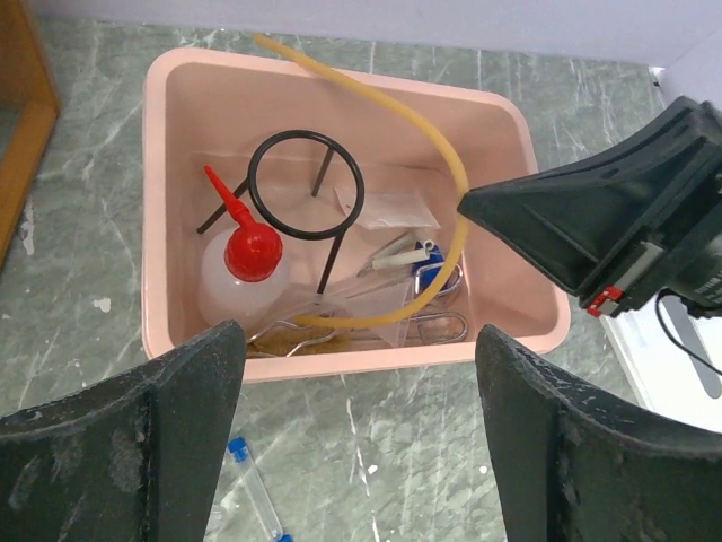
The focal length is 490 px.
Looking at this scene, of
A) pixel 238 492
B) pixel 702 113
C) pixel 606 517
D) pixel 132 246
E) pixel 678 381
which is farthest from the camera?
pixel 678 381

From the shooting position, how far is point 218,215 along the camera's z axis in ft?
1.282

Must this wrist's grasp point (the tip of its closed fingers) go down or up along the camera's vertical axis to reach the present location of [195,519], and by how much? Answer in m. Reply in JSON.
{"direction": "down", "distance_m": 0.038}

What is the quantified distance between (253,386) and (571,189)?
0.293m

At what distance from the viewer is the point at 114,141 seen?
429mm

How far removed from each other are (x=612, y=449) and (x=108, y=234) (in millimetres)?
423

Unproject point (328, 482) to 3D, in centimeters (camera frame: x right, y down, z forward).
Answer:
(-2.6, 17.7, 40.5)

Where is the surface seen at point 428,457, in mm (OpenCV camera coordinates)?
(62, 170, 440)

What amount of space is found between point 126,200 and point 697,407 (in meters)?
0.648

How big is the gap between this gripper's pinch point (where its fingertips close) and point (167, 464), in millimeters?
68

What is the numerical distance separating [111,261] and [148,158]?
0.150 meters

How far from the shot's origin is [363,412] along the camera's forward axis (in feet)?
1.419

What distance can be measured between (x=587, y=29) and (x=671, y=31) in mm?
156

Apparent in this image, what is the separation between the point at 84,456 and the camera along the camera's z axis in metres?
0.069

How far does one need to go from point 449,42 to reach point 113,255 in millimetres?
457

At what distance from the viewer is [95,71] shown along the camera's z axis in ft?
1.452

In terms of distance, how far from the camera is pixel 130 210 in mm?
417

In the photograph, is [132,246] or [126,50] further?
[126,50]

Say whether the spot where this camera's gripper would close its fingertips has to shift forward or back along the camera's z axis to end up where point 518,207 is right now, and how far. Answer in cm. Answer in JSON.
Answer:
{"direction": "forward", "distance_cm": 10.6}

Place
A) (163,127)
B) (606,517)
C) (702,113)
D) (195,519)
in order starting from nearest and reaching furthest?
(606,517) → (195,519) → (702,113) → (163,127)

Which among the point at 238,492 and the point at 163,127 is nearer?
the point at 163,127

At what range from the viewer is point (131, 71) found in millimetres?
454

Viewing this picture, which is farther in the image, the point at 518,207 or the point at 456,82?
the point at 456,82

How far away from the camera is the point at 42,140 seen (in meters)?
0.392

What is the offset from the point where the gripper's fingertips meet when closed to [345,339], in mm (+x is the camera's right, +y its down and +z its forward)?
(-12, 41, 277)

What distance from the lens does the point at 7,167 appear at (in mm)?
374

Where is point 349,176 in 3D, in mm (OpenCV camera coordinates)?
(-11, -91, 471)
